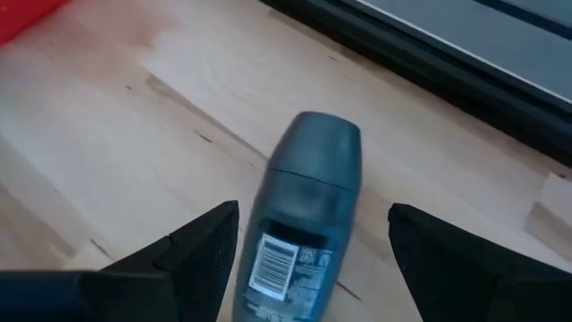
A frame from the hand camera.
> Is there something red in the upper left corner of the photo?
Yes, something red is visible in the upper left corner.
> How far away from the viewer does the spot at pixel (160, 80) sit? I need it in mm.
193 millimetres
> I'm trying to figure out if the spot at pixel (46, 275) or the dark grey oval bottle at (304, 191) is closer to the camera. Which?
the spot at pixel (46, 275)
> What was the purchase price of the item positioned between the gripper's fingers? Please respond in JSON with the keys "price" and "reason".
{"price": null, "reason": "The purchase price cannot be determined from the photo."}
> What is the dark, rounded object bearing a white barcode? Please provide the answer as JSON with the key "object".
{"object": "bottle"}
